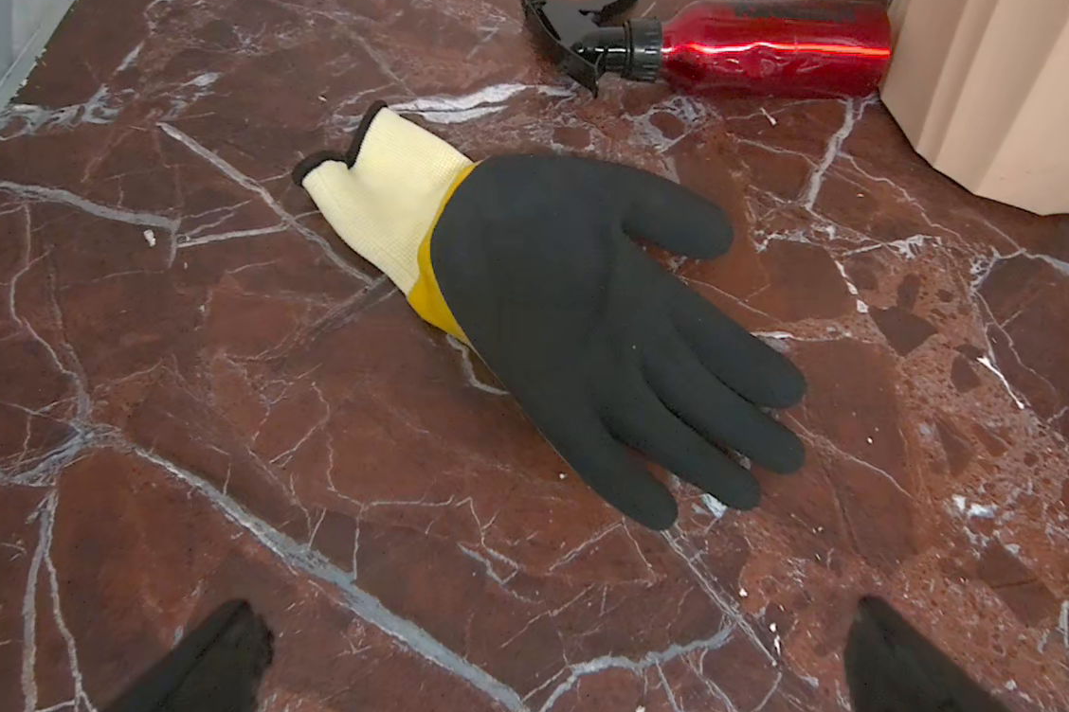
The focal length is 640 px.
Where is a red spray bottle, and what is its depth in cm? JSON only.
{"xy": [727, 46], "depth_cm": 32.5}
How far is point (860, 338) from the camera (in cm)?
30.5
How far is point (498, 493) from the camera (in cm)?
26.3
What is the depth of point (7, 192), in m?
0.303
